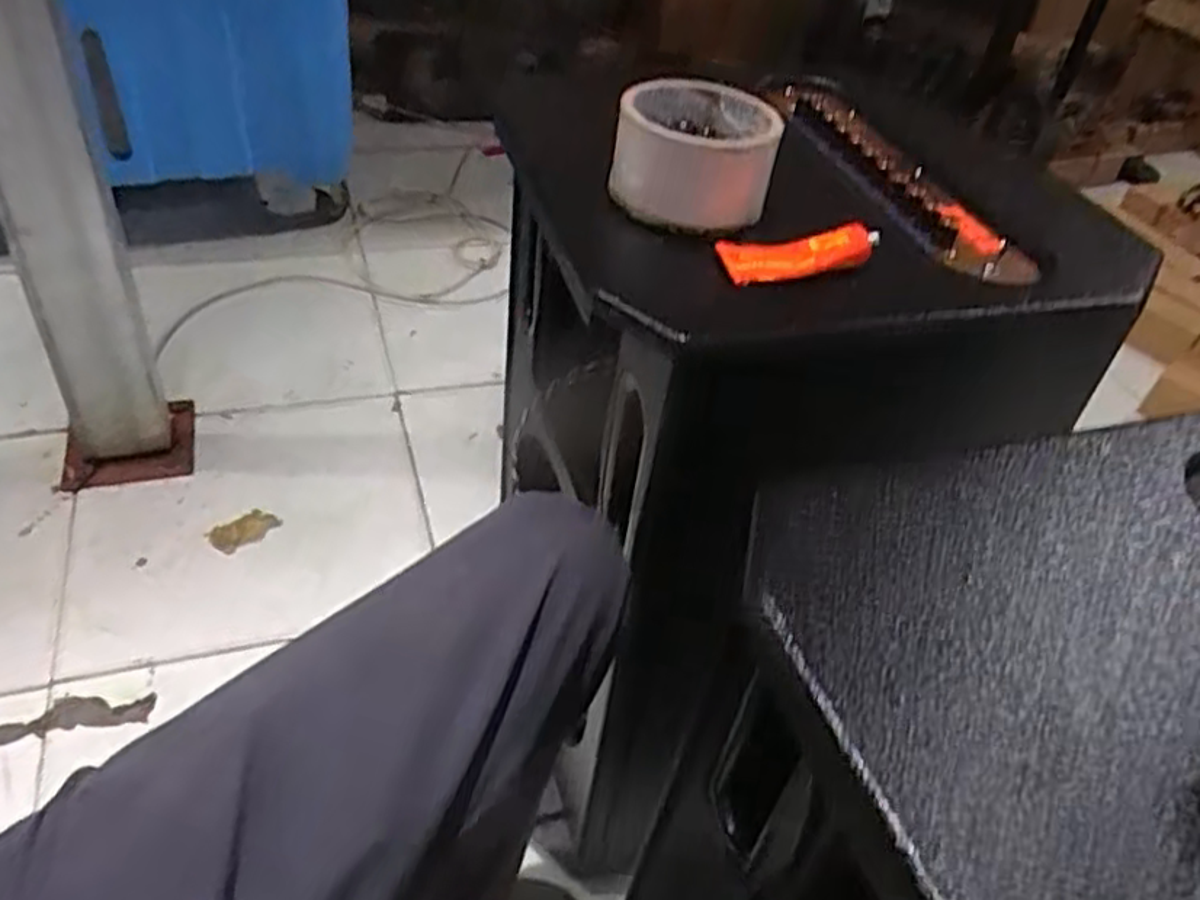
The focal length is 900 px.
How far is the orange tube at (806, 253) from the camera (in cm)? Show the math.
Edge pixels: (720, 264), (879, 243)
Actual span ≈ 8.6 cm
Span in pixels = sqrt((879 - 720)^2 + (264 - 243)^2) = 160 px
Depth = focal length * actual span / span in pixels = 900 * 8.6 / 160 = 48.4 cm
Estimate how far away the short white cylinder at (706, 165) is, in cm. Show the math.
Edge pixels: (611, 156), (777, 155)
Actual span ≈ 9.5 cm
Span in pixels = sqrt((777 - 611)^2 + (156 - 155)^2) = 166 px
Depth = focal length * actual span / span in pixels = 900 * 9.5 / 166 = 51.5 cm
